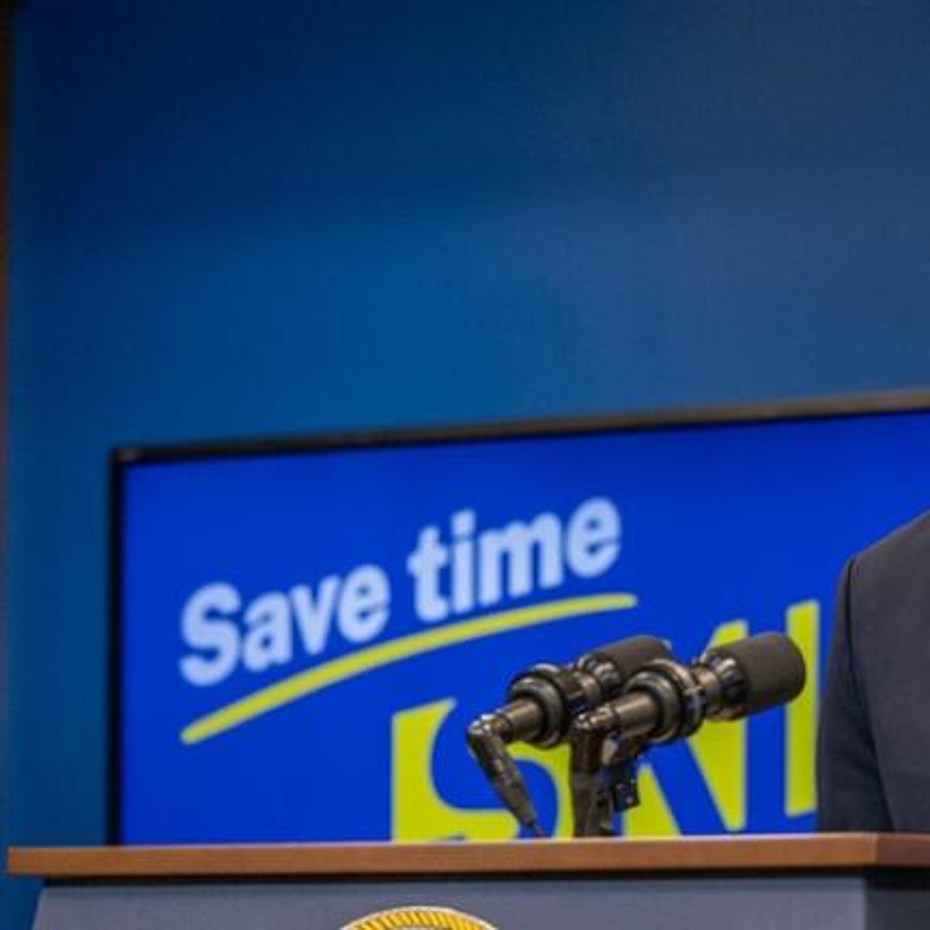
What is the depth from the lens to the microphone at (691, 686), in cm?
393.9
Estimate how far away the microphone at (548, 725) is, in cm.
389.0
